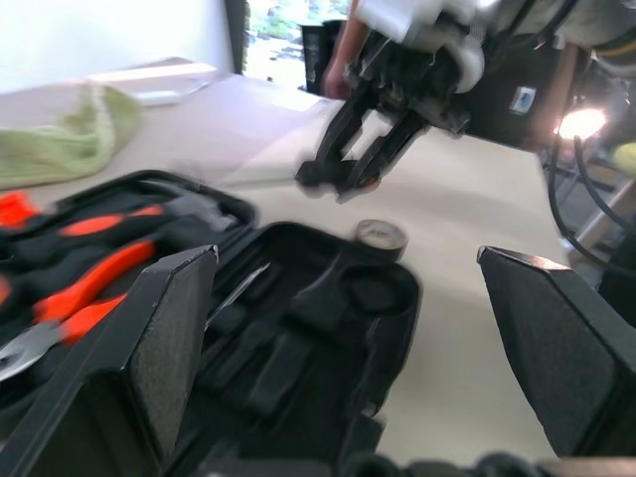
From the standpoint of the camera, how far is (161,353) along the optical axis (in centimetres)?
6.8

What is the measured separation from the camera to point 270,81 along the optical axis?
73.7 centimetres

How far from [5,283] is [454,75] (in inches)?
11.51

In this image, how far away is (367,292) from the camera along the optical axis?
0.939ft

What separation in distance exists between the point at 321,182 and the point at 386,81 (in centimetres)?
8.3

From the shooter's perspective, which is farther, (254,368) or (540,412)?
(254,368)

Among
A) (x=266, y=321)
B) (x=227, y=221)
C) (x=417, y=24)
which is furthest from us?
(x=227, y=221)

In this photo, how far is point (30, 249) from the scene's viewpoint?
26.1 cm

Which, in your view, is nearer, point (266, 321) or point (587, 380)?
point (587, 380)

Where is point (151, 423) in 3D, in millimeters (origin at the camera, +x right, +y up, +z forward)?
(-28, -31, 65)

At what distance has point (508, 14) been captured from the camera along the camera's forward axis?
0.713ft

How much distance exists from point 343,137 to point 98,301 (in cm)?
19.0

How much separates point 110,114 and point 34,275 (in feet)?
0.984

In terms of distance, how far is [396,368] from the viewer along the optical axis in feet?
0.739

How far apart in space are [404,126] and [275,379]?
0.172 meters

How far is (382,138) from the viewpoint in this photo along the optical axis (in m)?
0.259

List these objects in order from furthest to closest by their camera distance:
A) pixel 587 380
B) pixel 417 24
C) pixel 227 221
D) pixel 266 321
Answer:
pixel 227 221 > pixel 266 321 > pixel 417 24 > pixel 587 380

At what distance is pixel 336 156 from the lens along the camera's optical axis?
0.276m

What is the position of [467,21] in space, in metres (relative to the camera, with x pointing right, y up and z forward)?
(0.077, 0.113, 0.200)

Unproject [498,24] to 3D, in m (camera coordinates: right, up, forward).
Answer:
(0.101, 0.121, 0.217)

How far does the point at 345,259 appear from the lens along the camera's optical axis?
0.992 ft

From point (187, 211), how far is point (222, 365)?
162mm
